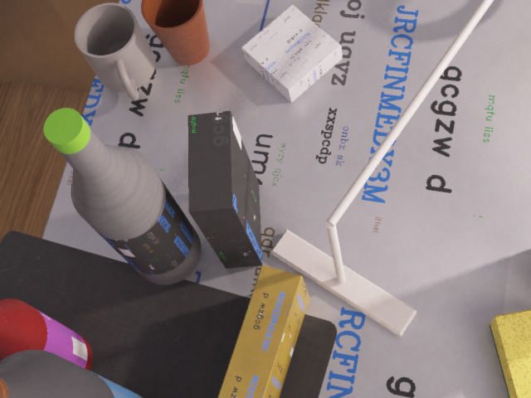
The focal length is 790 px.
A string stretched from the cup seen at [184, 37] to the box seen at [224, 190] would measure 10 in.
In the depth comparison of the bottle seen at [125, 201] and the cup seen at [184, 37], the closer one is the bottle.
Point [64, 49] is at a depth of 74 in.
